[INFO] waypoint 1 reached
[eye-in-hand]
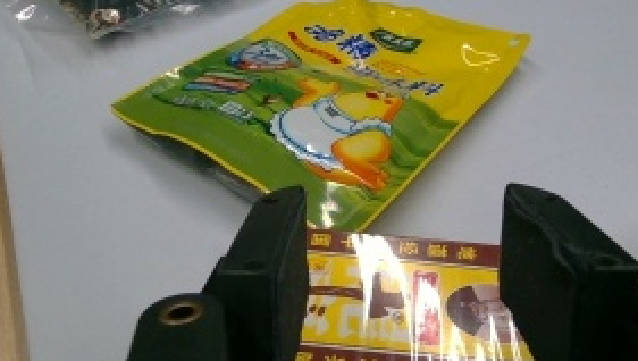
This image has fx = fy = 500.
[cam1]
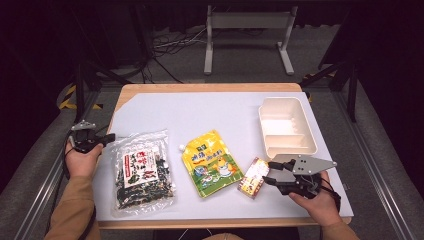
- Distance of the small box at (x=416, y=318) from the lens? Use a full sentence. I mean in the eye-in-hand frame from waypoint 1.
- The small box at (x=416, y=318) appears at a camera distance of 16.0 cm.
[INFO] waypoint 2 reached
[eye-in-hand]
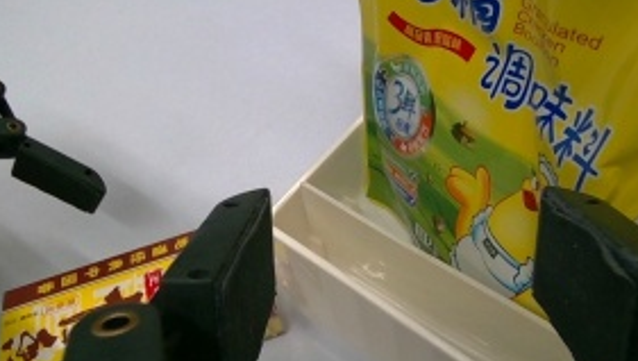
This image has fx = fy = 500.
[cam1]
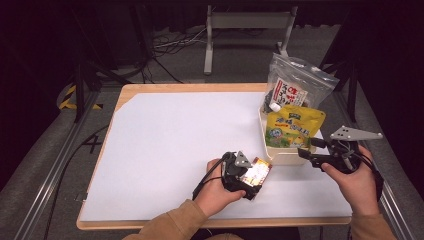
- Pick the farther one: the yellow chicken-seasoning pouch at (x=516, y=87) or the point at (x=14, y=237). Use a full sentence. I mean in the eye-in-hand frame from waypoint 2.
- Between the yellow chicken-seasoning pouch at (x=516, y=87) and the point at (x=14, y=237), the greater distance from the camera belongs to the point at (x=14, y=237).
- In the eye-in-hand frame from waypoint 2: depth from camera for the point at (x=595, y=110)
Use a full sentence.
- The point at (x=595, y=110) is at a depth of 11.5 cm.
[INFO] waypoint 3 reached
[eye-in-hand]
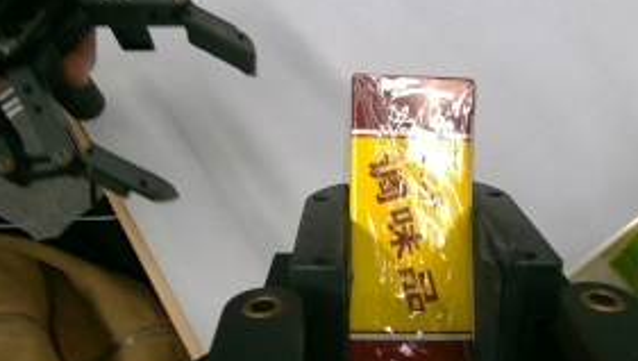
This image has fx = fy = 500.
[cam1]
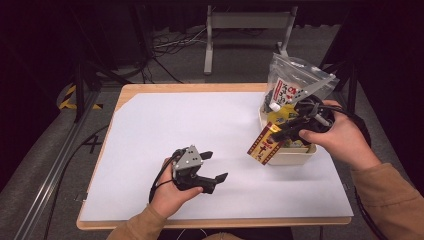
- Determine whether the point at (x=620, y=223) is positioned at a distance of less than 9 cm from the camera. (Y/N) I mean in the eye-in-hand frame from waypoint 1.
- N.
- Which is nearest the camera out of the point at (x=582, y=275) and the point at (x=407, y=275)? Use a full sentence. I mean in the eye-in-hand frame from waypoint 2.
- Comparing the point at (x=582, y=275) and the point at (x=407, y=275), the smaller distance from the camera belongs to the point at (x=582, y=275).
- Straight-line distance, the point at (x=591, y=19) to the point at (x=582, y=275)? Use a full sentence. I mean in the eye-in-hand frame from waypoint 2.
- The distance separating the point at (x=591, y=19) and the point at (x=582, y=275) is roughly 6.6 cm.
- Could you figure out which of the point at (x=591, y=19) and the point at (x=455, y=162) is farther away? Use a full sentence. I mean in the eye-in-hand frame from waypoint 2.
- Of the point at (x=591, y=19) and the point at (x=455, y=162), the more distant from the viewpoint is the point at (x=455, y=162).
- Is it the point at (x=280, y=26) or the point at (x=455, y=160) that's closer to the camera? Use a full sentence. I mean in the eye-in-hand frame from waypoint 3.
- The nearer to the camera, of the point at (x=280, y=26) and the point at (x=455, y=160), is the point at (x=455, y=160).
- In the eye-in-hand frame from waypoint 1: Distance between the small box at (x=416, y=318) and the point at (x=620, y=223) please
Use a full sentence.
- distance from the small box at (x=416, y=318) to the point at (x=620, y=223) is roughly 12.5 cm
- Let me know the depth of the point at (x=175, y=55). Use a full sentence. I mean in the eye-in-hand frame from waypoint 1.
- The distance between the camera and the point at (x=175, y=55) comes out to 31.6 cm.
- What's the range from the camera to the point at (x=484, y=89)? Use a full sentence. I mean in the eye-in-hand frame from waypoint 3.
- By my estimate, the point at (x=484, y=89) is 33.5 cm from the camera.
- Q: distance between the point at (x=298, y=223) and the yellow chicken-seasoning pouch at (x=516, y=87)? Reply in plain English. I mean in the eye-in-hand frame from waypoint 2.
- Straight-line distance, the point at (x=298, y=223) to the yellow chicken-seasoning pouch at (x=516, y=87): 11.6 cm.
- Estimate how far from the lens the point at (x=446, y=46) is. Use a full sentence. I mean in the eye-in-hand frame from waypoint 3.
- Looking through the camera, the point at (x=446, y=46) is about 35.5 cm away.
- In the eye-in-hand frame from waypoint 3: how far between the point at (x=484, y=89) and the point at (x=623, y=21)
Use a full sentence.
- Measured in 3D, the distance from the point at (x=484, y=89) to the point at (x=623, y=21) is 10.7 cm.
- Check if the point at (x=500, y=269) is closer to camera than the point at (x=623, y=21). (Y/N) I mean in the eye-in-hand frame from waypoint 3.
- Y.
